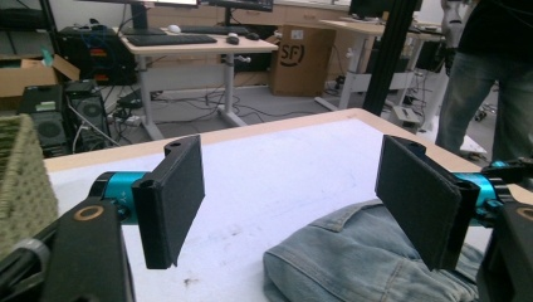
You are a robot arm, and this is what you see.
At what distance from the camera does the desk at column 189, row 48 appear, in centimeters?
~134.5 cm.
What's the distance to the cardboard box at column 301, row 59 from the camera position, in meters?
~2.624 m.
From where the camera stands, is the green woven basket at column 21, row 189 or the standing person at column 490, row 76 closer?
The green woven basket.
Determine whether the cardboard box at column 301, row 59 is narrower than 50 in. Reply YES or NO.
YES.
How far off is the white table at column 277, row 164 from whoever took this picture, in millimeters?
~461 mm.
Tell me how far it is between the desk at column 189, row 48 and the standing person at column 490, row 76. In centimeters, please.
~143.5 cm.
